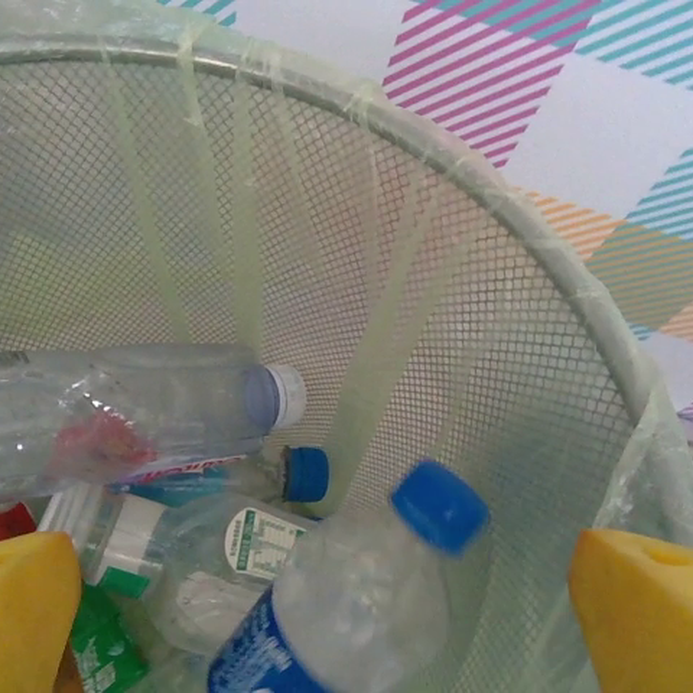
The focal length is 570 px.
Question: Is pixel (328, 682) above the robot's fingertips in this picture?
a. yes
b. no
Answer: b. no

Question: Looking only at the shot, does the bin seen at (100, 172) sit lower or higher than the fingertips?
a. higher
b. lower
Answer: a. higher

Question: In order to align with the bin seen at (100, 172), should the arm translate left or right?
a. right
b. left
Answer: b. left

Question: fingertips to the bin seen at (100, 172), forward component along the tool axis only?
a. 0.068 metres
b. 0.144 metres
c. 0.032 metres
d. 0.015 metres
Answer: b. 0.144 metres

